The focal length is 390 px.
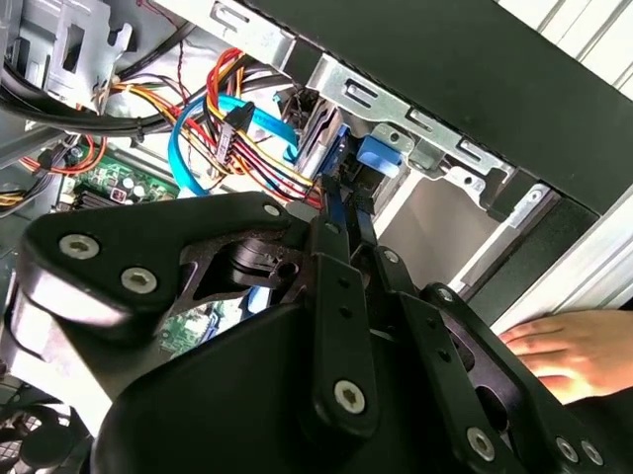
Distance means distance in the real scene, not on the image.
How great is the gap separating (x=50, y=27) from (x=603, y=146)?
31.9cm

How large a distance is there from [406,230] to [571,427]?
20.6 centimetres

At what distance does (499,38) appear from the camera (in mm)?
118

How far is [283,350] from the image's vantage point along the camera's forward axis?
2.99 inches

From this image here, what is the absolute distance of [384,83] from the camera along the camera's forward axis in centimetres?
12.5

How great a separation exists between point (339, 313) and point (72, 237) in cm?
5.3

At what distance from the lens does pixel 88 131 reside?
0.226 meters

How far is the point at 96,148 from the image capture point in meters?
0.298

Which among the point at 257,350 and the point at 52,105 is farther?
the point at 52,105

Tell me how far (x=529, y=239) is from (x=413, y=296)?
7.1 cm

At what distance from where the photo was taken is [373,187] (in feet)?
0.534

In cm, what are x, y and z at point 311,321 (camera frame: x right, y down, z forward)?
(-0.1, 1.8, 8.1)

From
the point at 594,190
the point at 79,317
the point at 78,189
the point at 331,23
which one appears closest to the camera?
the point at 79,317

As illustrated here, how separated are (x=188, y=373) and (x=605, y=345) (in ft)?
1.432

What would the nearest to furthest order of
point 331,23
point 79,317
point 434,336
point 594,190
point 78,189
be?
point 79,317, point 434,336, point 331,23, point 594,190, point 78,189

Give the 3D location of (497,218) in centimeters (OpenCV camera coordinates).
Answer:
(7.1, -0.6, 15.2)

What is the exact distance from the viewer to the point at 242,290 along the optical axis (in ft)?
0.371

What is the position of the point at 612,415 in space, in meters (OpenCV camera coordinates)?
(0.377, 0.229, 0.490)

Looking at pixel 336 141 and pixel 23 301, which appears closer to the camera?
pixel 23 301

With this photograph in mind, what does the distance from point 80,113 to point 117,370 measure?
20.8 centimetres

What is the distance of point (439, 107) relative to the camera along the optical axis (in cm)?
12.8

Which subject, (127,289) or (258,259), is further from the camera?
(258,259)

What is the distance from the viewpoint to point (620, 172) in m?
0.138
